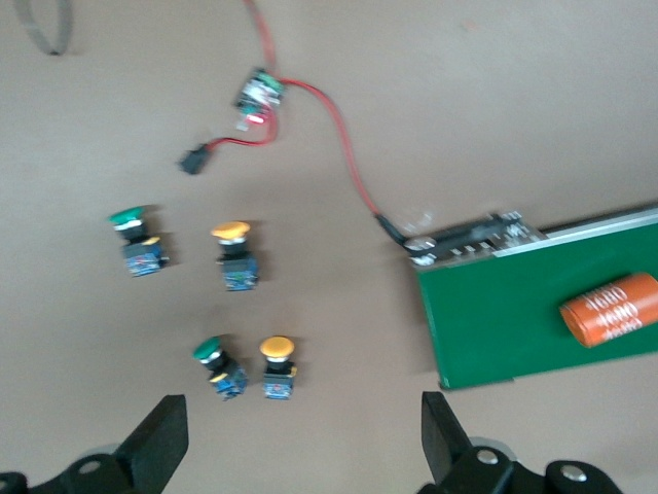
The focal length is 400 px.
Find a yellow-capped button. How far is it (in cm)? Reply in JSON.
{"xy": [278, 347], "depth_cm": 50.4}
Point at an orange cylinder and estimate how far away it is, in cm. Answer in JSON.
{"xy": [622, 306], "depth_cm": 38.4}
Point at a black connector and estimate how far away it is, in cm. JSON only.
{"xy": [195, 159], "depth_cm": 44.6}
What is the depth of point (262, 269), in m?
0.498
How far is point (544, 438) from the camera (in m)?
0.547
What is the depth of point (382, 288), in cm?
49.4
